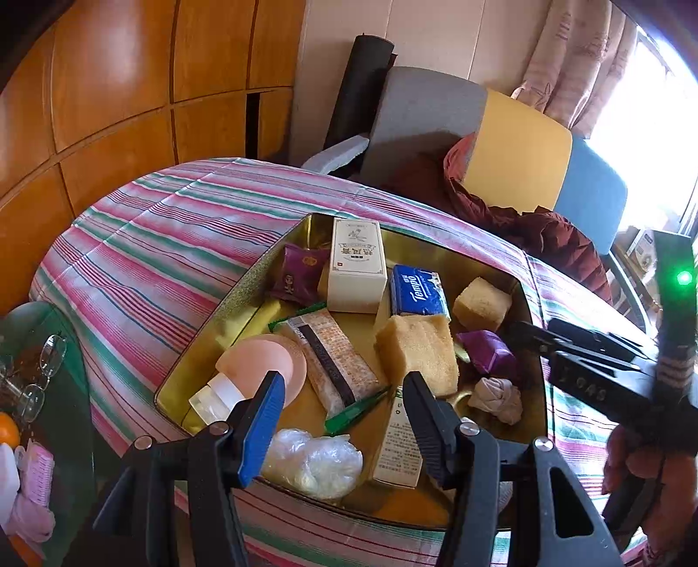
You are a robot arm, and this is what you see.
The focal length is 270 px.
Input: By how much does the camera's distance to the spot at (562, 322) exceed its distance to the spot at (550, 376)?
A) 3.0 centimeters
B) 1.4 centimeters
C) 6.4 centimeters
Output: C
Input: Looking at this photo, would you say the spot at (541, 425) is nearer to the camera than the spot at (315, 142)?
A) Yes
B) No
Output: A
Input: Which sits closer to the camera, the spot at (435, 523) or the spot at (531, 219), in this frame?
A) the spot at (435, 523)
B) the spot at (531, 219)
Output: A
